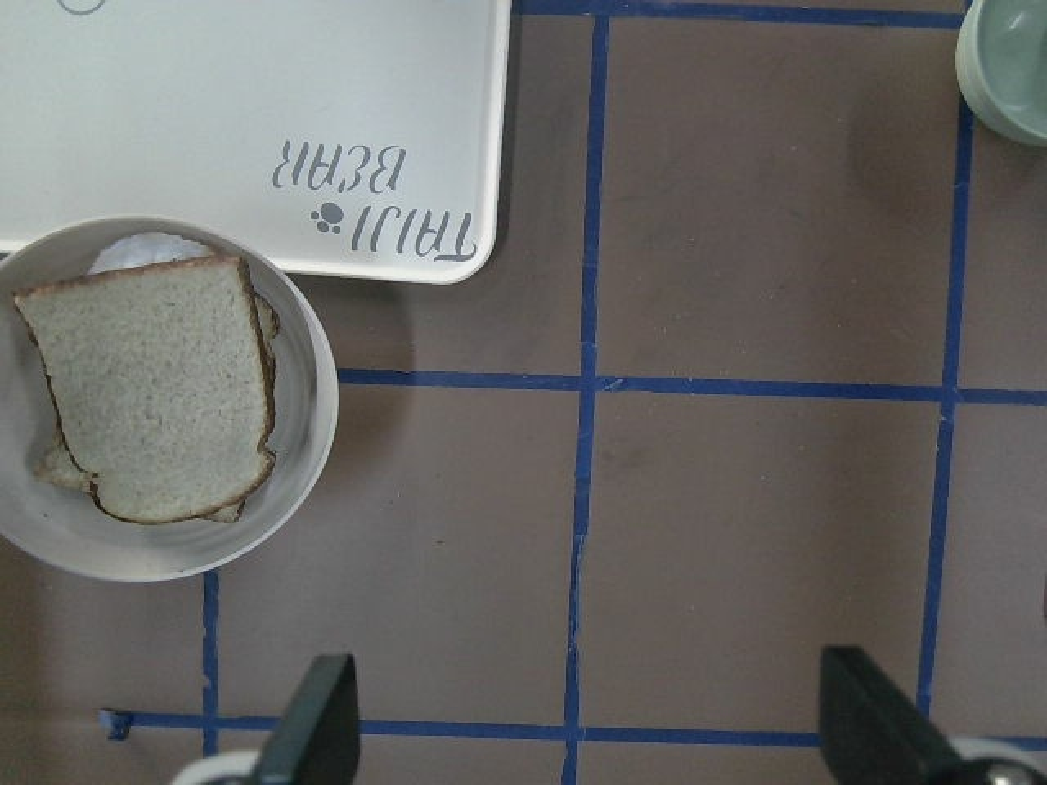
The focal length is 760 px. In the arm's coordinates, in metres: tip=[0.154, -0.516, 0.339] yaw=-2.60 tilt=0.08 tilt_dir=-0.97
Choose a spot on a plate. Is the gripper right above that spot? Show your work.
Plate: at (56, 524)
Where the gripper would land: (550, 474)
Offset right in the image ≈ -0.278 m
Offset up in the image ≈ -0.014 m
Image right, in the arm's axes = (cos(yaw), sin(yaw)) = (cos(-2.60), sin(-2.60)) = (-0.857, -0.516)
Image up, in the arm's axes = (-sin(yaw), cos(yaw)) = (0.516, -0.857)
Move = offset right × image right + offset up × image up = -0.278 × (-0.857, -0.516) + (-0.014) × (0.516, -0.857) = (0.231, 0.155) m
Goal = tip + move = (0.154, -0.516) + (0.231, 0.155) = (0.385, -0.361) m
Distance to move = √(0.231² + 0.155²) = 0.278 m
Lined up (within 0.02 m)? 0.278 ≥ 0.02, so no
